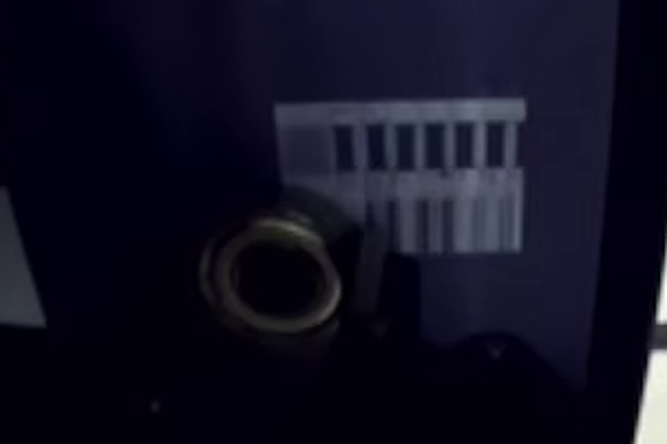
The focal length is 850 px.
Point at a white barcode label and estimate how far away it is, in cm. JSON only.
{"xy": [411, 160], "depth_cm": 17.3}
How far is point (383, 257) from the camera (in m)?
0.176
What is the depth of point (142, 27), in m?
0.159
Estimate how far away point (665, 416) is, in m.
0.217
